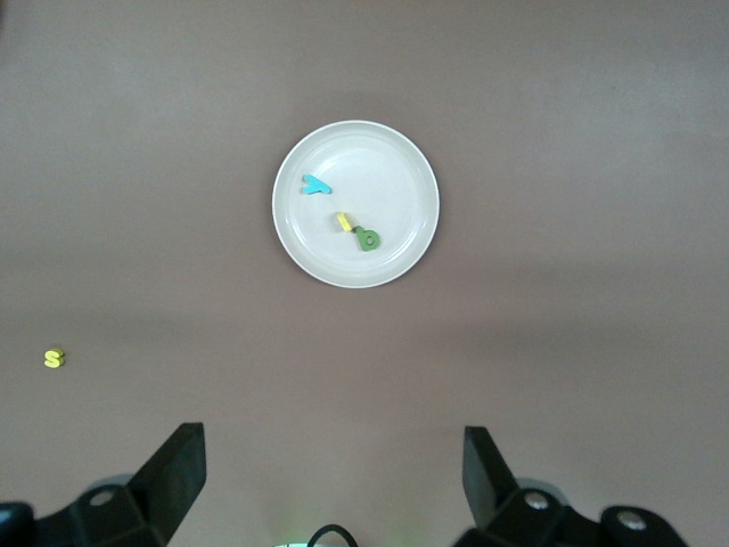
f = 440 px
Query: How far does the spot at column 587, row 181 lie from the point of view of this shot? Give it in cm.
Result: 53.9 centimeters.
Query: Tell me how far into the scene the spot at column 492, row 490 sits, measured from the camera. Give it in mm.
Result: 114 millimeters.
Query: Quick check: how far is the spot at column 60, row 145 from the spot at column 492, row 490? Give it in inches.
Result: 24.4 inches.
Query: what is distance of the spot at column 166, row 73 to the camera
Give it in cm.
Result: 51.1 centimeters.
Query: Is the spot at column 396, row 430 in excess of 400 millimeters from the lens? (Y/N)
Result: Y.
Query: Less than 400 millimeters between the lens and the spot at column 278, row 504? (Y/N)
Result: N.
